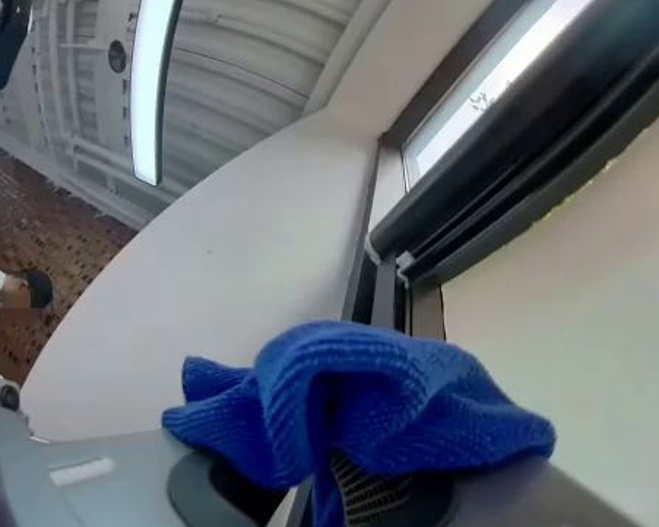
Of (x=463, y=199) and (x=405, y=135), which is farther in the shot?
(x=405, y=135)

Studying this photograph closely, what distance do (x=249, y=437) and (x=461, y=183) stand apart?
0.24m

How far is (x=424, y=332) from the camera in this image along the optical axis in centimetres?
20.1

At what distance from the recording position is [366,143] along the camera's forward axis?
0.82 meters

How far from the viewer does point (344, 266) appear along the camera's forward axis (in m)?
0.34

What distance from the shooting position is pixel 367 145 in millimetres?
814

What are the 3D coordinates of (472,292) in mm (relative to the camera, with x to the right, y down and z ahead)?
(161, 29, 223)

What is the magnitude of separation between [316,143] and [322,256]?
1.373ft

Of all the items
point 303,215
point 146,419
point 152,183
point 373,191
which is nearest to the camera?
point 146,419

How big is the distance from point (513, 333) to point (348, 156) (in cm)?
61.9

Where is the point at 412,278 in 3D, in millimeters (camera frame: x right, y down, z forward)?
(85, 14, 219)

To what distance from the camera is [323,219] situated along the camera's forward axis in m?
0.39

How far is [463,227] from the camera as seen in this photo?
0.18 meters

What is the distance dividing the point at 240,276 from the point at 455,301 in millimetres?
255

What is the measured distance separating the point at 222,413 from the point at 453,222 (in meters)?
0.23

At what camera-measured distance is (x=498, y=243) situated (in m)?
0.21

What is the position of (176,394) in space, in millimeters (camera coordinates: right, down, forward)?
(-133, 110, 145)

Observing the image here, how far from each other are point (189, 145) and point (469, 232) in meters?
1.90

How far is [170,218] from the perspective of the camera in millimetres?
250

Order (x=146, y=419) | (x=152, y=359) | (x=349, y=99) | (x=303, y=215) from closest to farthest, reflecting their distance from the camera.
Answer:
(x=146, y=419)
(x=152, y=359)
(x=303, y=215)
(x=349, y=99)

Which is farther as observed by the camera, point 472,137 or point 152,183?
point 152,183

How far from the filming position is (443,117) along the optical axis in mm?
770

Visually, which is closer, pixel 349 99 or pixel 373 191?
pixel 373 191
